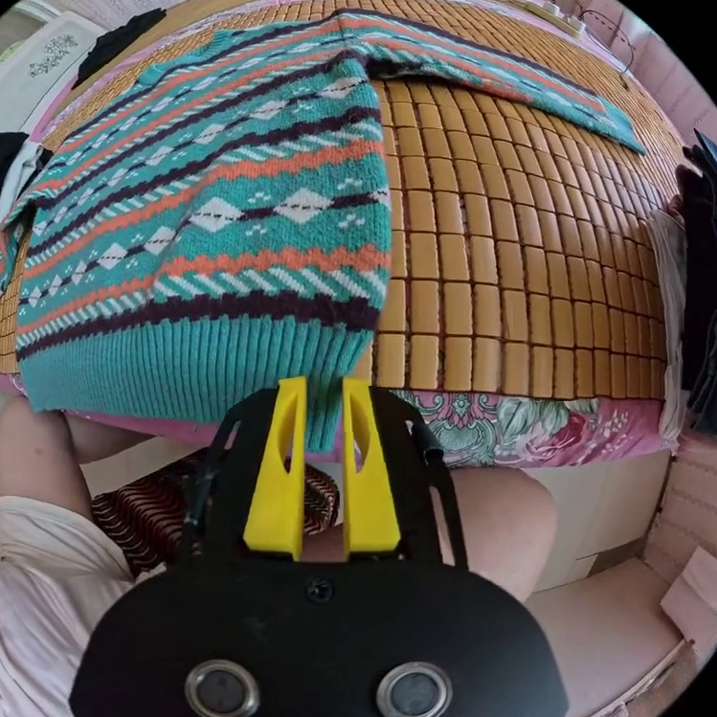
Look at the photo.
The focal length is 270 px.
(1) Is the camera closer to the spot at 465,168 than to the spot at 289,405?
Solution: No
(2) Verify: the spot at 377,488 has smaller depth from the camera than the spot at 469,173.
Solution: Yes
(3) The spot at 469,173 is how far from the spot at 377,488?
Solution: Roughly 0.269 metres.
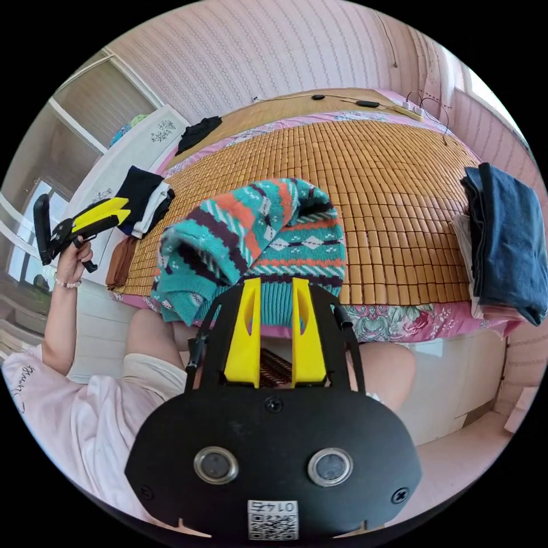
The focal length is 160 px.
(4) Is the camera closer to the spot at 410,339 than to the spot at 345,170?
Solution: Yes
(5) Verify: the spot at 395,226 has smaller depth from the camera than the spot at 134,321.
Solution: Yes
(6) The spot at 134,321 is how far from the spot at 282,157?
Solution: Roughly 0.856 metres.
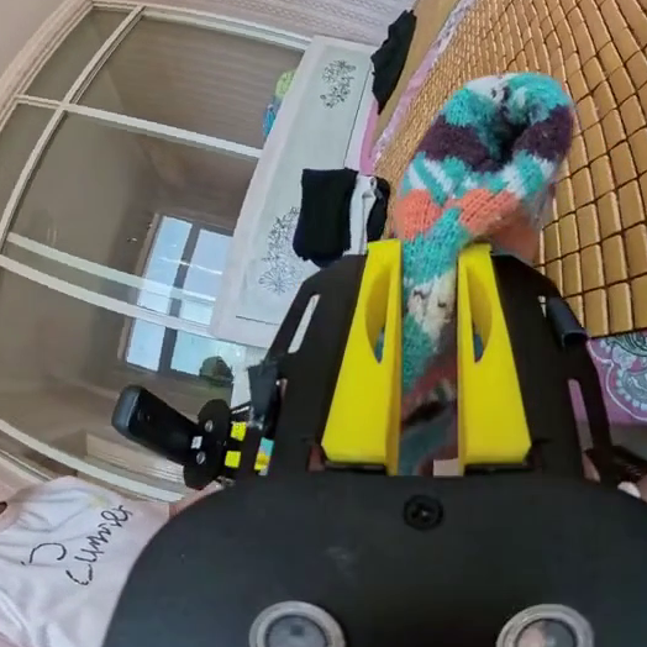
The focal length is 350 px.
(7) Is the camera closer to the spot at 632,346 than to the spot at 325,141?
Solution: Yes
(8) Verify: the spot at 393,130 has smaller depth from the camera than the spot at 478,66.
Solution: No
(9) The spot at 343,109 is how far from the spot at 630,333?
Solution: Roughly 2.017 metres.
